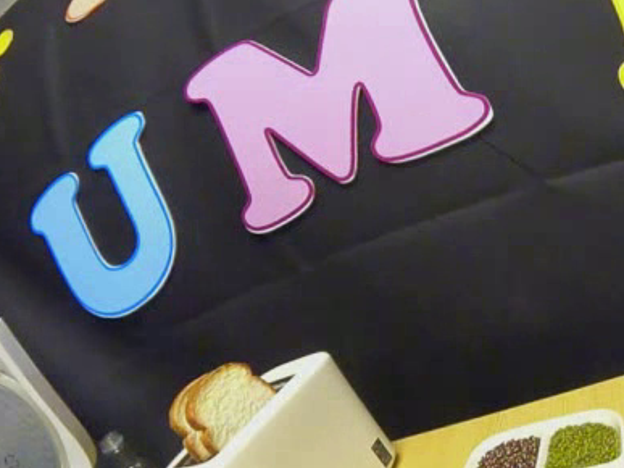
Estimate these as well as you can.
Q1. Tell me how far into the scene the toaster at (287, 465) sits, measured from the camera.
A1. 16.1in

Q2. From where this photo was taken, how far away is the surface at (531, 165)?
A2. 21.7in

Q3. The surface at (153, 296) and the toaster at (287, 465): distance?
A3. 18.5in

